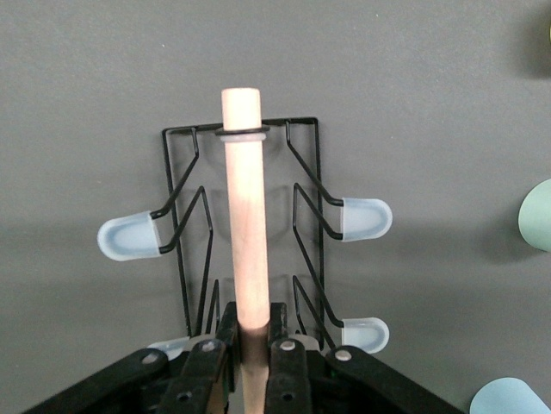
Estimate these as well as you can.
Prompt: Say the depth of the black cup holder near (320, 250).
A: 5.9 inches B: 12.6 inches
Response: B

Prompt: I'm trying to tell which is farther from the camera, the spot at (469, 379) or the spot at (199, 119).
A: the spot at (199, 119) B: the spot at (469, 379)
Response: B

Prompt: Less than 4 inches between the lens and the wooden rod near (243, 216)?
A: No B: Yes
Response: A

Prompt: Is the spot at (75, 141) nearer the camera than the spot at (368, 256) is?
A: No B: Yes
Response: B

